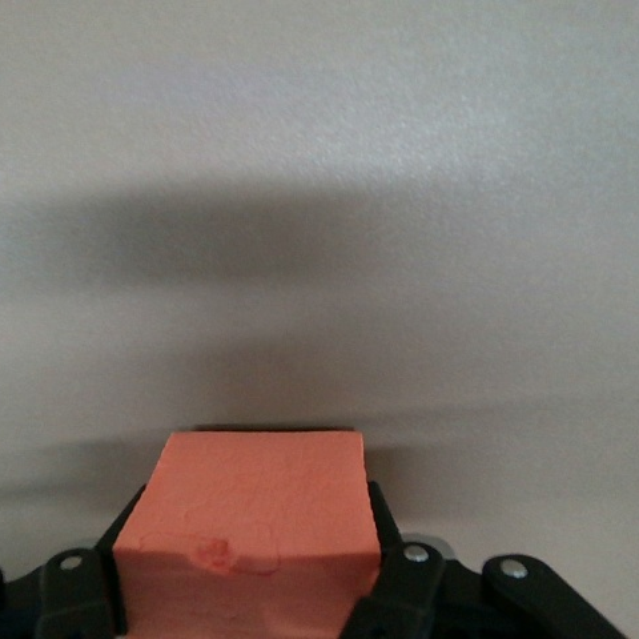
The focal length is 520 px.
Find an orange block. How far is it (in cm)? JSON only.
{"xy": [248, 538], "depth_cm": 12.0}
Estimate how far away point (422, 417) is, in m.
0.161
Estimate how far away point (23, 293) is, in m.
0.159
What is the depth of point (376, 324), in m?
0.155
